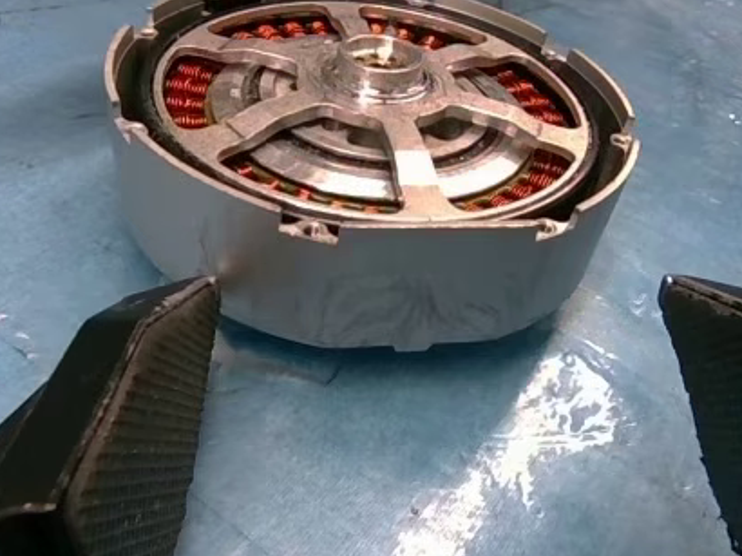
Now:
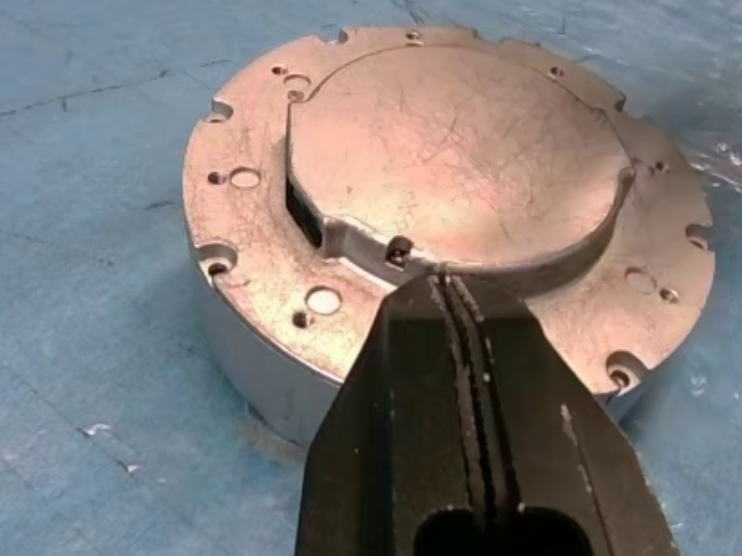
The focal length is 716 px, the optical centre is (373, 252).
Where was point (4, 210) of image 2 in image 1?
out of view
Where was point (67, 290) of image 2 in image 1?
out of view
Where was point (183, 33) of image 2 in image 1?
out of view
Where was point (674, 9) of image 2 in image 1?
out of view
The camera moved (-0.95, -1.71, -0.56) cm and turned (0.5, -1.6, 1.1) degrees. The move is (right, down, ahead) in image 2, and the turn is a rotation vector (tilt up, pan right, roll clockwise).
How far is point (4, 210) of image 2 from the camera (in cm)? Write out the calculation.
In image 1: out of view, so can't triangulate
Estimated depth ≈ 15.8 cm
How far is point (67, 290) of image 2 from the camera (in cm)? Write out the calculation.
In image 1: out of view, so can't triangulate
Estimated depth ≈ 14.2 cm
